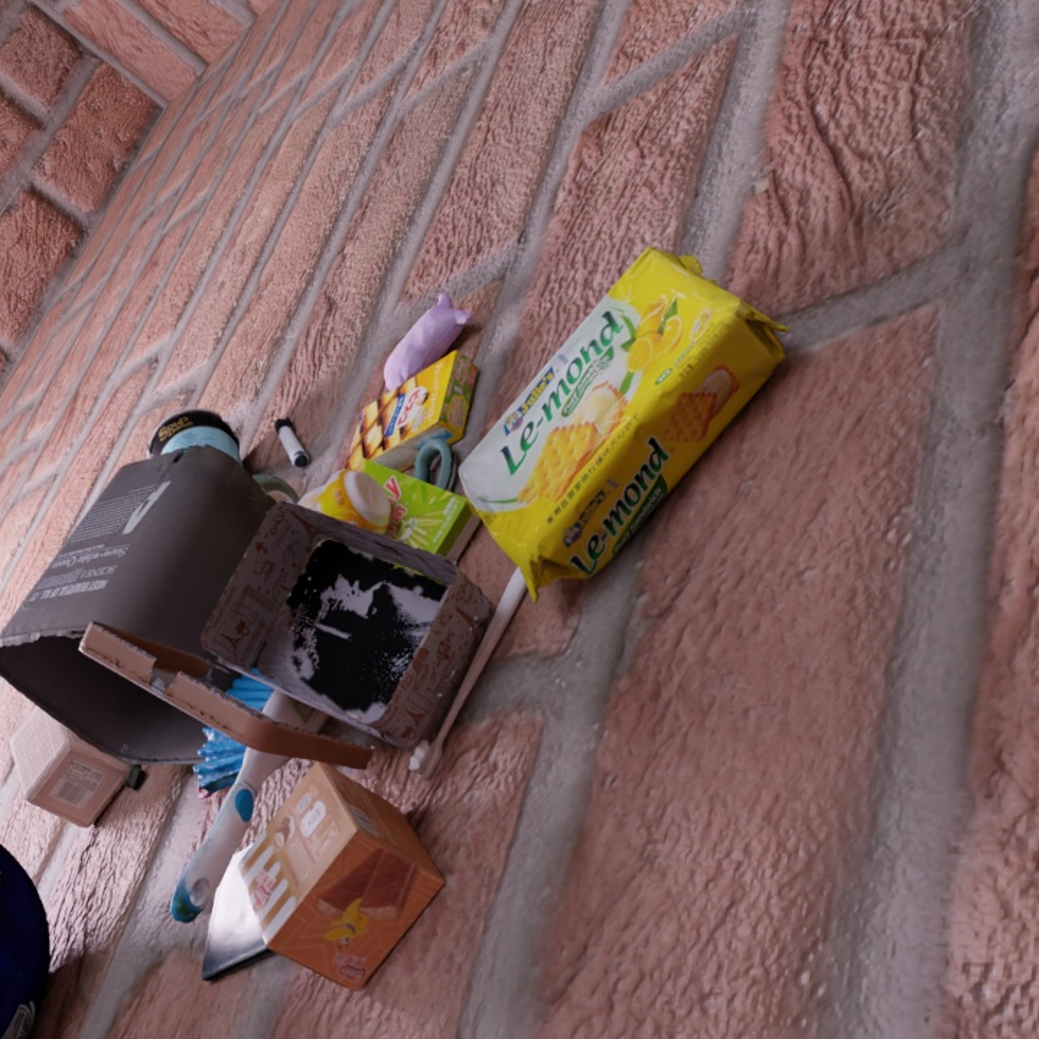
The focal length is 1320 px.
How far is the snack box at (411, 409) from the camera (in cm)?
121.2
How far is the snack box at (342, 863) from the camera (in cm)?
85.7
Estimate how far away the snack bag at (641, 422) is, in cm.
90.6
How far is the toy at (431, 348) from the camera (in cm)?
127.8
